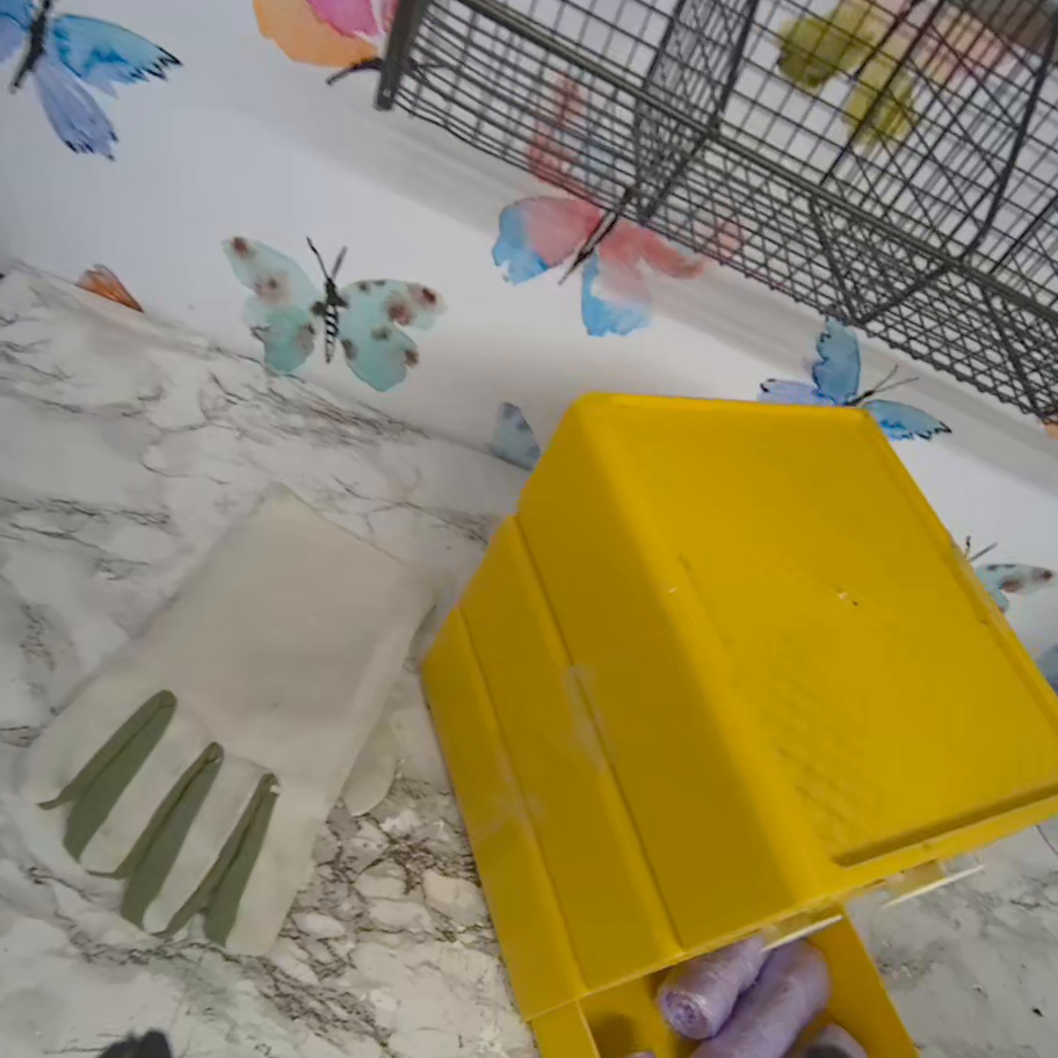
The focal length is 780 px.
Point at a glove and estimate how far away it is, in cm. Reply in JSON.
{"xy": [188, 770], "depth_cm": 40.5}
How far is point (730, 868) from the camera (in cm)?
26.4
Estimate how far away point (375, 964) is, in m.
0.400
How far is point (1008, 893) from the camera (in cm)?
57.8
